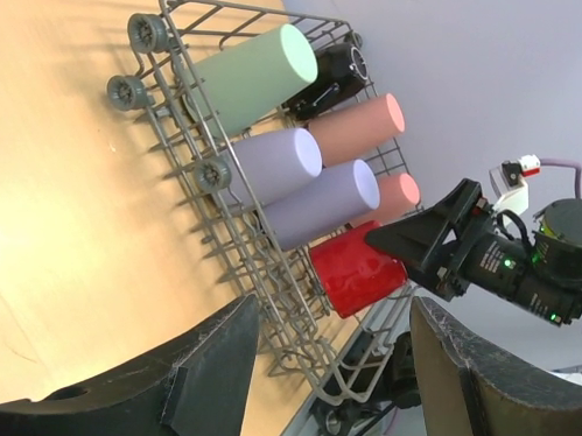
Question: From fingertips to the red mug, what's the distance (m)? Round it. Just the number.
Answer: 0.32

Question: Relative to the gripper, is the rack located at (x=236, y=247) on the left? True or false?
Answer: True.

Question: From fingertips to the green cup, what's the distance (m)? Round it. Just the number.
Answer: 0.36

